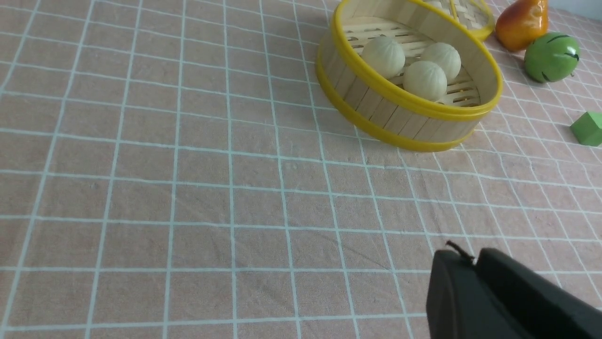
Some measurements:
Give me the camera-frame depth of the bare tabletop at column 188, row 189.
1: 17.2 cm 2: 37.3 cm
2
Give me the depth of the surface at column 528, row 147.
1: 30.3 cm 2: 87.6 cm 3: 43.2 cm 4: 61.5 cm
4
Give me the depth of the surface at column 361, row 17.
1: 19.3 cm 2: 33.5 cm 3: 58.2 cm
3
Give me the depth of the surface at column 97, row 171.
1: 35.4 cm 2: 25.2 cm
1
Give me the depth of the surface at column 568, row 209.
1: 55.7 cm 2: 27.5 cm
1
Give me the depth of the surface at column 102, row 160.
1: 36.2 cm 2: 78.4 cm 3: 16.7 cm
1
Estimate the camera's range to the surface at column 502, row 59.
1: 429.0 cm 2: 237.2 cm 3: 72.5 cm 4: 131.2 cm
3
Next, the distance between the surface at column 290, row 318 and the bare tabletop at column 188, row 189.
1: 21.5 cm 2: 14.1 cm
2
